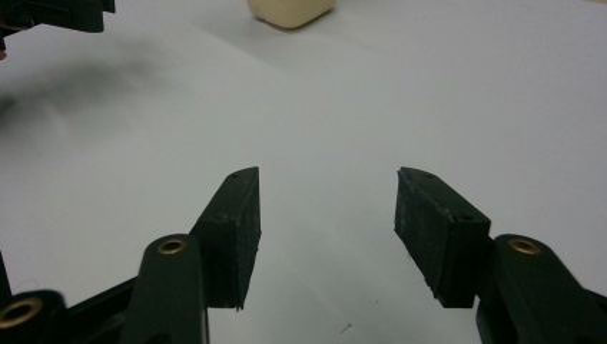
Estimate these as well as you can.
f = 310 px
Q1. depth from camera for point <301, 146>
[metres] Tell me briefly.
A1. The distance from the camera to point <301, 146> is 0.219 metres.

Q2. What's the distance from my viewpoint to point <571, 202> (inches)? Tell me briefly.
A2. Point <571, 202> appears at a camera distance of 6.6 inches.

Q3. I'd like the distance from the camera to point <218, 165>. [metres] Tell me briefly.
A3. From the lens, point <218, 165> is about 0.217 metres away.

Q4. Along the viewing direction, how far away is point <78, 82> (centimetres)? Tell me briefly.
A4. Along the camera's viewing axis, point <78, 82> is 31.4 centimetres out.

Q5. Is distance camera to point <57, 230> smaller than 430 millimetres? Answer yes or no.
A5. Yes.

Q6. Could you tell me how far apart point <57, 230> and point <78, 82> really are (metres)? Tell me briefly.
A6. The Euclidean distance from point <57, 230> to point <78, 82> measures 0.188 metres.

